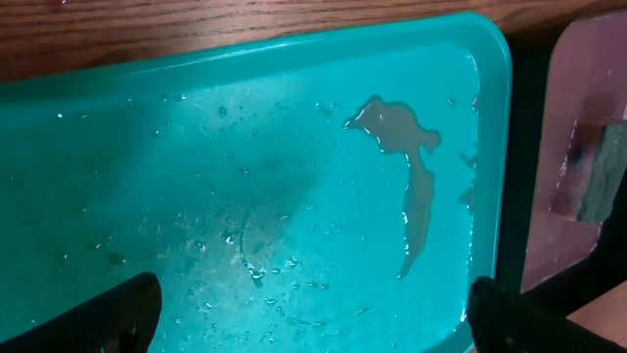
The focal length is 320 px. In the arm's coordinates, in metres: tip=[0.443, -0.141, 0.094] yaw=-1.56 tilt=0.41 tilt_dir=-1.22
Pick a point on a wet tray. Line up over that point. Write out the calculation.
Wet tray: pixel (196, 196)
Where the gripper would land: (247, 186)
Gap right in the image ≈ -0.028 m
Gap up in the image ≈ -0.002 m
Image right, in the arm's axes = (cos(yaw), sin(yaw)) = (cos(-1.56), sin(-1.56)) = (0.011, -1.000)
Image up, in the arm's axes = (-sin(yaw), cos(yaw)) = (1.000, 0.011)
Move = gap right × image right + gap up × image up = -0.028 × (0.011, -1.000) + (-0.002) × (1.000, 0.011) = (-0.002, 0.028) m
New position = tip + move = (0.443, -0.141) + (-0.002, 0.028) = (0.441, -0.113) m
Length of the move = √((-0.002)² + 0.028²) = 0.028 m
Lined up to begin with (within 0.02 m)? 0.028 ≥ 0.02, so no
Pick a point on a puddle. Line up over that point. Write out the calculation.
Puddle: pixel (411, 186)
Where the gripper would land: (247, 186)
Gap right in the image ≈ 0.117 m
Gap up in the image ≈ -0.015 m
Image right, in the arm's axes = (cos(yaw), sin(yaw)) = (cos(-1.56), sin(-1.56)) = (0.011, -1.000)
Image up, in the arm's axes = (-sin(yaw), cos(yaw)) = (1.000, 0.011)
Move = gap right × image right + gap up × image up = 0.117 × (0.011, -1.000) + (-0.015) × (1.000, 0.011) = (-0.014, -0.117) m
New position = tip + move = (0.443, -0.141) + (-0.014, -0.117) = (0.429, -0.258) m
Length of the move = √((-0.014)² + (-0.117)²) = 0.118 m
Lined up to begin with (within 0.02 m)? 0.118 ≥ 0.02, so no
